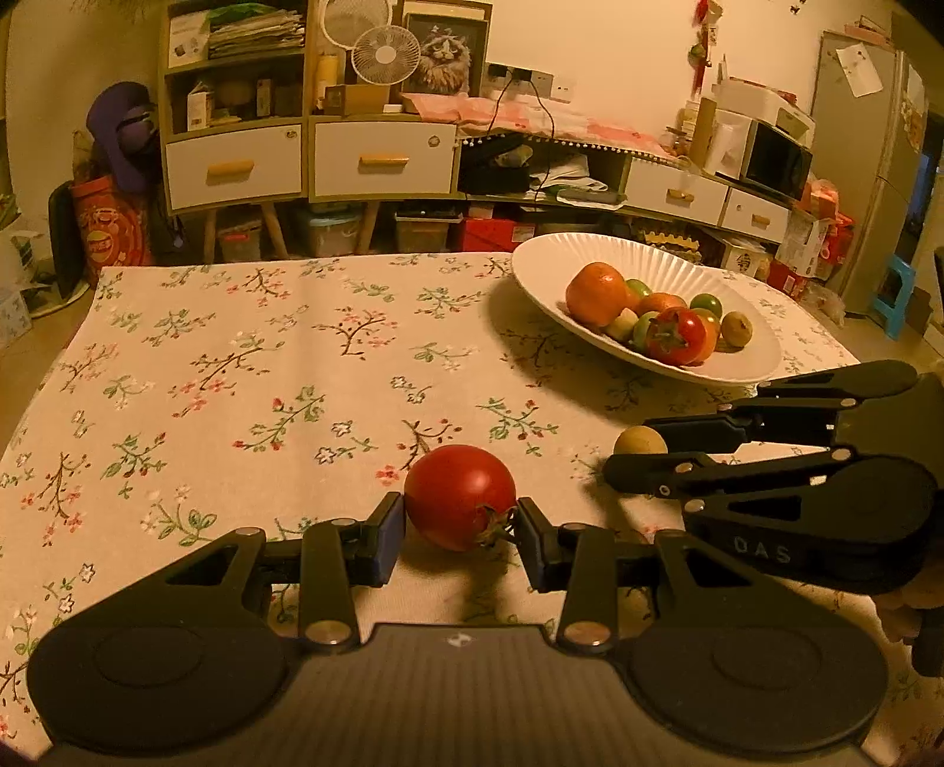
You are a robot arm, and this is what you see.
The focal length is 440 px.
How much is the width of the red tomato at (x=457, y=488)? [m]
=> Somewhere near 0.036 metres.
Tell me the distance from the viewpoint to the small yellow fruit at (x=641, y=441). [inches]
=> Approximately 7.6 inches.
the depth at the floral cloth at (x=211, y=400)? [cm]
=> 21.2 centimetres from the camera.
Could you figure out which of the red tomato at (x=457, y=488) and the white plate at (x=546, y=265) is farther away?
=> Probably the white plate.
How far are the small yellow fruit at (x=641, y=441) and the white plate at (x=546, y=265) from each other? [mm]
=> Roughly 179 millimetres in a straight line.
